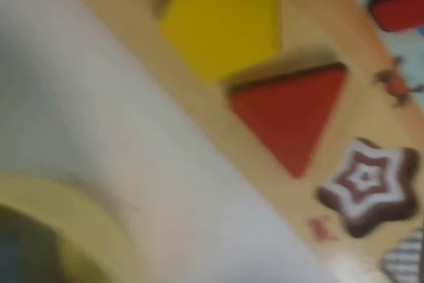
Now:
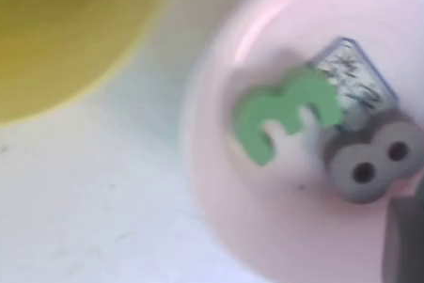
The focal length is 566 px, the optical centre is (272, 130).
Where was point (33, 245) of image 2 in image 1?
out of view
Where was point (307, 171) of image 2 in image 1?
out of view
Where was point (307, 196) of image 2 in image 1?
out of view
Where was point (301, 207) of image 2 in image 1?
out of view
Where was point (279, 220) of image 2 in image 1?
out of view
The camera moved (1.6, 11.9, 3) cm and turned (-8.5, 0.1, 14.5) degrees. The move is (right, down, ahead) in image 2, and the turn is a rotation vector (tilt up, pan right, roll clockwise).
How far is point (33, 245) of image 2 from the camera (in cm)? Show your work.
Same point in image 1: out of view, so can't triangulate
Depth by eye ≈ 22.7 cm
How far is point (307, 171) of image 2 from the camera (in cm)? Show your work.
Same point in image 1: out of view, so can't triangulate
Depth by eye ≈ 22.5 cm
